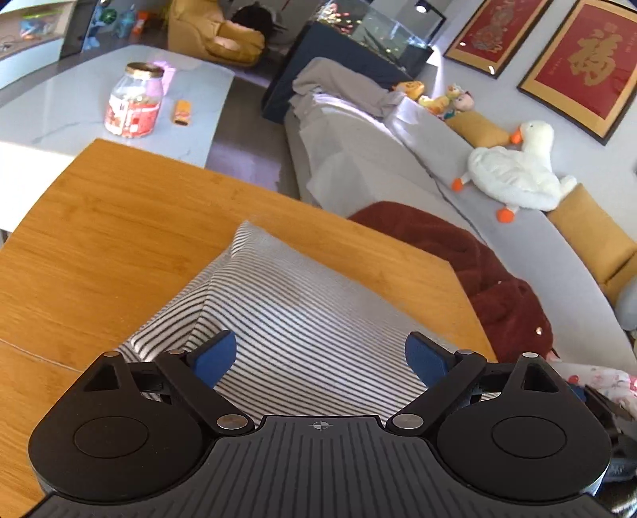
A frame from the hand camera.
Quick one: the surface at (287, 373) nearer the lens than the surface at (339, 333)? Answer yes or no.

Yes.

what depth is the surface at (450, 157) at

About 136.9 cm.

Guess how far the surface at (487, 146) is from the lens.

About 127.6 cm.

How much distance separates the camera from the surface at (200, 94)?

About 80.4 cm.

how far between the surface at (487, 146) and the surface at (287, 373)

About 156.5 cm.

